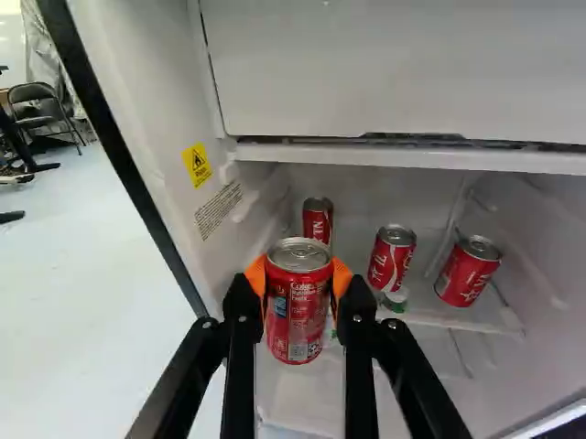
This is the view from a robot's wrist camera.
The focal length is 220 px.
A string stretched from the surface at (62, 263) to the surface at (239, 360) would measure 142.7 centimeters.
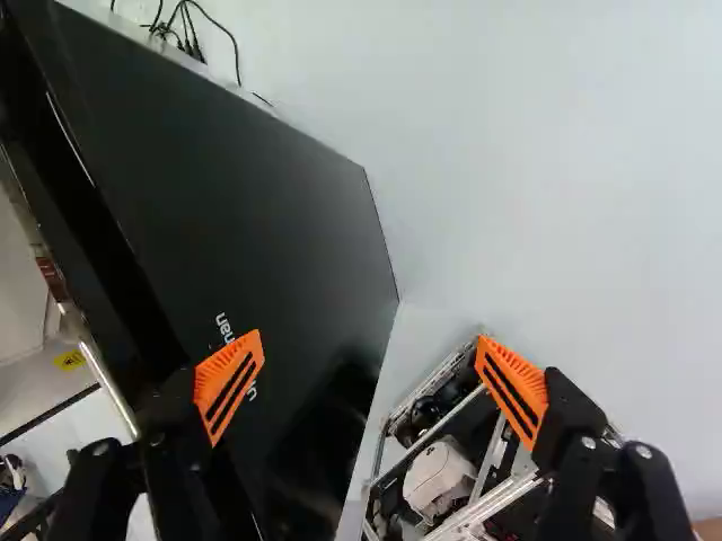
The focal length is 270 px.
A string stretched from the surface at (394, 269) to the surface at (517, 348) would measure 48.5 centimeters.
